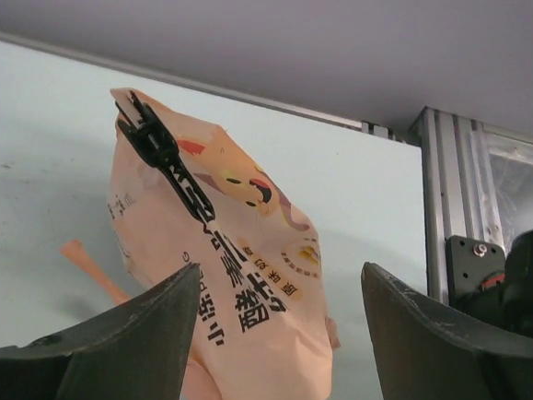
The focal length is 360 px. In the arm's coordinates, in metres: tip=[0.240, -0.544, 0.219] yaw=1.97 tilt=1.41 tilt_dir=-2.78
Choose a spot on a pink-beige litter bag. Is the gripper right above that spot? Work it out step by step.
Pink-beige litter bag: pixel (259, 366)
Spot straight below the gripper: (259, 314)
Offset right in the picture ≈ 0.002 m
Offset up in the picture ≈ -0.026 m
Picture right, in the arm's axes = (cos(yaw), sin(yaw)) = (cos(1.97), sin(1.97)) = (-0.389, 0.921)
Picture up, in the arm's axes = (-sin(yaw), cos(yaw)) = (-0.921, -0.389)
Move = offset right · picture right + offset up · picture up = 0.002 · (-0.389, 0.921) + (-0.026) · (-0.921, -0.389) = (0.023, 0.012) m
Goal = tip + move = (0.240, -0.544) + (0.023, 0.012) = (0.263, -0.532) m
Length of the move = √(0.023² + 0.012²) = 0.026 m
Lined up (within 0.02 m)? 0.026 ≥ 0.02, so no
